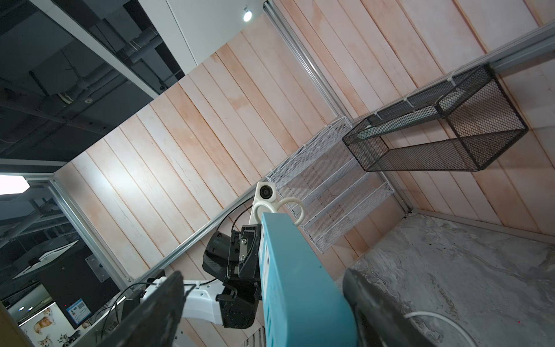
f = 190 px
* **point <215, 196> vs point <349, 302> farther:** point <215, 196>
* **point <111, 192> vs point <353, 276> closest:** point <353, 276>
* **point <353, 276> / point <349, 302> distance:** 1.5cm
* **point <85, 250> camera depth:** 76.0cm
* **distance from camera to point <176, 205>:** 75.0cm
